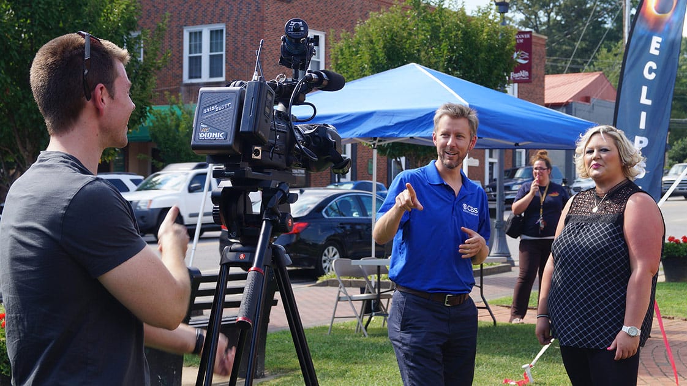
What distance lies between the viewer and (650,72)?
677 centimetres

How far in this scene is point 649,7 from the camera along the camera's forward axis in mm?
6836

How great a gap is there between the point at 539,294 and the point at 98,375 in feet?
8.77

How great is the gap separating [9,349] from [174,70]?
2639 cm

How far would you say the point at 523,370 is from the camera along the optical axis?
20.9 feet

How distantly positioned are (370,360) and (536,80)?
33.1 m

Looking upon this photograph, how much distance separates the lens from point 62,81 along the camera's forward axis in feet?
6.72

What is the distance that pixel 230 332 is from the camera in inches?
210

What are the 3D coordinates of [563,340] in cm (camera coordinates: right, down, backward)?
(106, 71, -372)

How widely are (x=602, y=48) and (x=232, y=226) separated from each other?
66388mm

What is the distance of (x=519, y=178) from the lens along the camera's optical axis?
31141 mm

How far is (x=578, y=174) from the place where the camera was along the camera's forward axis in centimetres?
427

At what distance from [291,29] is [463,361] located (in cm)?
176

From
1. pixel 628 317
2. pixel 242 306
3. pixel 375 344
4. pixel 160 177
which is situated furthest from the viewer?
pixel 160 177

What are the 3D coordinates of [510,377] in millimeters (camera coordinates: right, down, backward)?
(1337, 1474, -6145)

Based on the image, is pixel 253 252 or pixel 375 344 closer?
pixel 253 252

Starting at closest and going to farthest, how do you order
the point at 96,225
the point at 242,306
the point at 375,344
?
the point at 96,225 → the point at 242,306 → the point at 375,344

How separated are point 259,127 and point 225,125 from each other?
0.40ft

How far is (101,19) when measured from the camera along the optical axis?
11.6 metres

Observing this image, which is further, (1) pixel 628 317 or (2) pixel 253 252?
(1) pixel 628 317

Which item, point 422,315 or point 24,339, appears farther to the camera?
point 422,315

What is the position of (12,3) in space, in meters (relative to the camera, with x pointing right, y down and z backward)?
(-4.47, -2.56, -10.38)

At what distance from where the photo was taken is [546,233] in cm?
832
